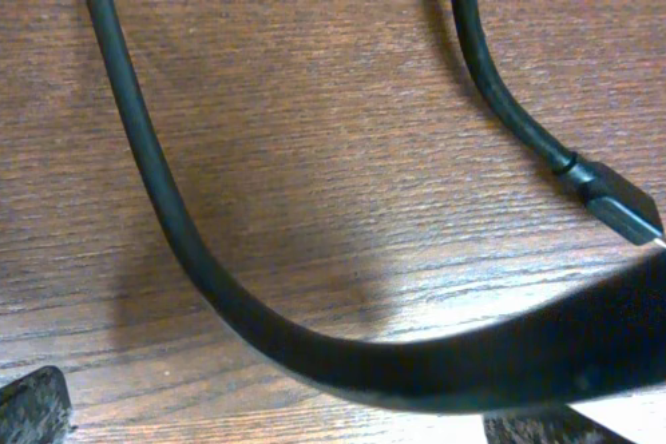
Is the plug located at the right of the gripper, in this picture? Return a boolean.
True
How far must the end effector move forward until its tips are level with the plug, in centimeters? A rough figure will do. Digits only.
4
